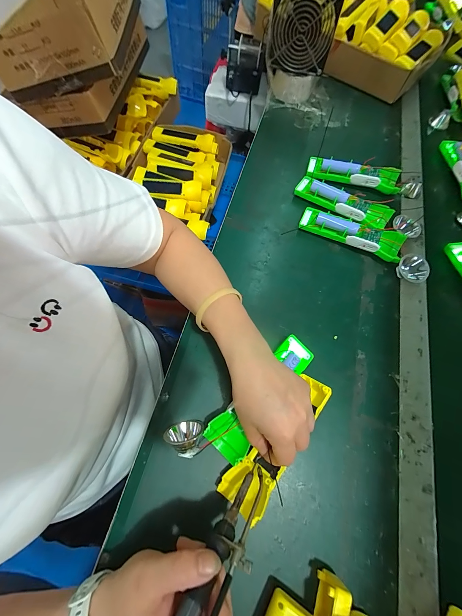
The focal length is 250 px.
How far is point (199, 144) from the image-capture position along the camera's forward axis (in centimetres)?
66.7

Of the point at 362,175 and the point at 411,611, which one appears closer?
the point at 411,611

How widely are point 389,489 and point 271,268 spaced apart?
0.312 m

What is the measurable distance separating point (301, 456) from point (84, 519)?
0.336 meters

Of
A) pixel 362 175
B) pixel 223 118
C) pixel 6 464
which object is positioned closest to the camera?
pixel 6 464

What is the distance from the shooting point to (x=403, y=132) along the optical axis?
1.778 feet

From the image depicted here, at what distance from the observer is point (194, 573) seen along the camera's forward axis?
0.619 feet

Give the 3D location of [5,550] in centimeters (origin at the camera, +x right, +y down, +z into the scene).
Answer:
(-15.9, 17.0, 17.9)

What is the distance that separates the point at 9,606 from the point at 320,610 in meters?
0.285

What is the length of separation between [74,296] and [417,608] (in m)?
0.435

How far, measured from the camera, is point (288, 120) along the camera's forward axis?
1.806ft

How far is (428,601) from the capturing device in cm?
25.3

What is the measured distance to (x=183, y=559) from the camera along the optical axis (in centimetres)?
19.3

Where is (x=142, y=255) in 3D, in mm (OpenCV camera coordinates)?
(-98, -58, 281)

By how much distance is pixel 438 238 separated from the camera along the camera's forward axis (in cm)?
50.8

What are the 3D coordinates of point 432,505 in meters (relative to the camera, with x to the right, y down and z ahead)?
(0.226, 0.222, 0.286)

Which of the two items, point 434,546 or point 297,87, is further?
point 297,87

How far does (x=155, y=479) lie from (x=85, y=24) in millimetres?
657

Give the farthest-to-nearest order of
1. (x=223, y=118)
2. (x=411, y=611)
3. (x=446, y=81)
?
(x=223, y=118) → (x=446, y=81) → (x=411, y=611)

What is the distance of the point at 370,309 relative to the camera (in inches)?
14.96

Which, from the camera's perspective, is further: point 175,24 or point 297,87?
point 175,24

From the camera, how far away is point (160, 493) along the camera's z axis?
0.281 meters
